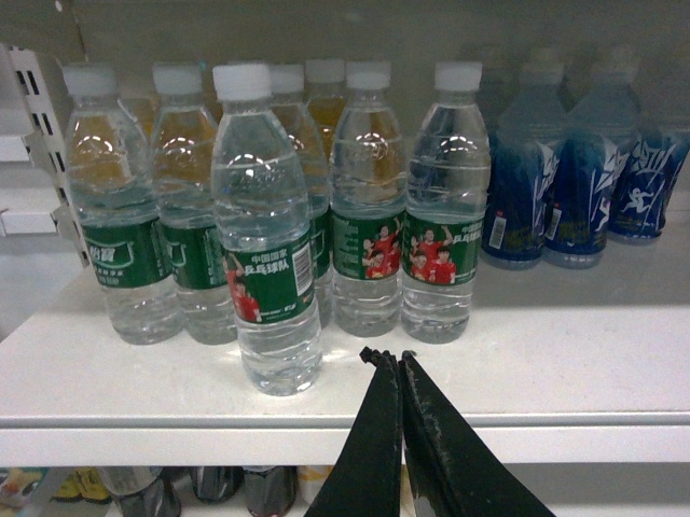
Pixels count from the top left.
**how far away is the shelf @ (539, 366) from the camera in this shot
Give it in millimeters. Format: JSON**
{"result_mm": 353}

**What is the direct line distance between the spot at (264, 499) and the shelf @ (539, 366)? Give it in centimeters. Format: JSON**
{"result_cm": 36.0}

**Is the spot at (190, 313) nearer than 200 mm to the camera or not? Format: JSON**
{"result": false}

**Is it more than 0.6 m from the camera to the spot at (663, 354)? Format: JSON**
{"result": false}

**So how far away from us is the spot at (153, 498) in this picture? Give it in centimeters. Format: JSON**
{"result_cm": 48.0}

